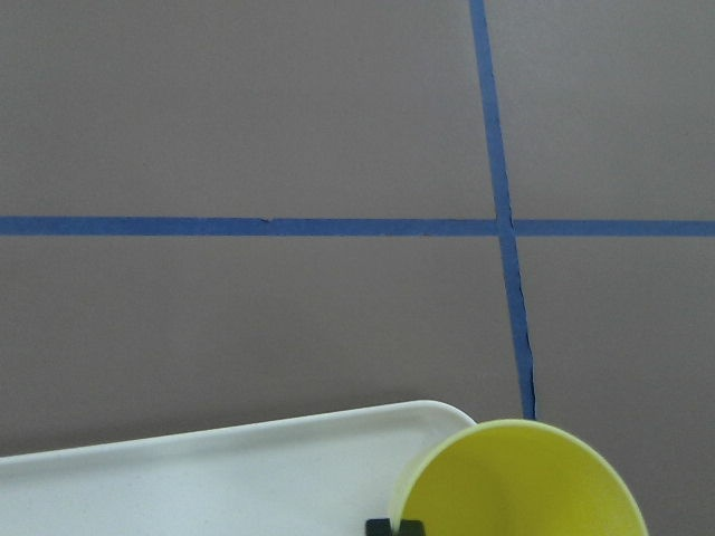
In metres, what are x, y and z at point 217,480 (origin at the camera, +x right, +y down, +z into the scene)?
(-0.064, 0.096, 0.236)

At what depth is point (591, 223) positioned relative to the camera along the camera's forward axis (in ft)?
0.999

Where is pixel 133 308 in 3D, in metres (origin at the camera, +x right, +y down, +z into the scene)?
(-0.109, 0.018, 0.251)

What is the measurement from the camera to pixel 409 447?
0.254 m

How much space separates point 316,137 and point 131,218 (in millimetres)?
107

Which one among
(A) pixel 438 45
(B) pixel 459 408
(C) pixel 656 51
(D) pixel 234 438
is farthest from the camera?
(C) pixel 656 51

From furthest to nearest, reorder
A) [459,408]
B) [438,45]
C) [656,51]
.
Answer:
[656,51] > [438,45] > [459,408]

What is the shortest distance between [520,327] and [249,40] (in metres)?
0.222

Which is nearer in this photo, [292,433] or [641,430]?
[292,433]

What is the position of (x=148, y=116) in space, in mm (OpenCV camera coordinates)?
(-112, -83, 277)

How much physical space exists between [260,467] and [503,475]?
0.365ft

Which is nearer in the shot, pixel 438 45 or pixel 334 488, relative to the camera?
pixel 334 488

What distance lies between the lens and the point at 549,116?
0.319 metres

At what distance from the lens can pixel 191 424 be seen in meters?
0.242

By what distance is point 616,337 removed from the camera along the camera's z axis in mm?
288

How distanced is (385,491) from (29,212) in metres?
0.220

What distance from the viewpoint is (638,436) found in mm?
276

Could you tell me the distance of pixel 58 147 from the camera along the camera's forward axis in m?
0.265

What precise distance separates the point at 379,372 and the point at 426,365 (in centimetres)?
2.5

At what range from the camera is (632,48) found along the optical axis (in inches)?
13.55

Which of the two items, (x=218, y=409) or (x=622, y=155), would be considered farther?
(x=622, y=155)

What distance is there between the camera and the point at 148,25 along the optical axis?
291 mm

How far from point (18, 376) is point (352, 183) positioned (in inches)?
7.35
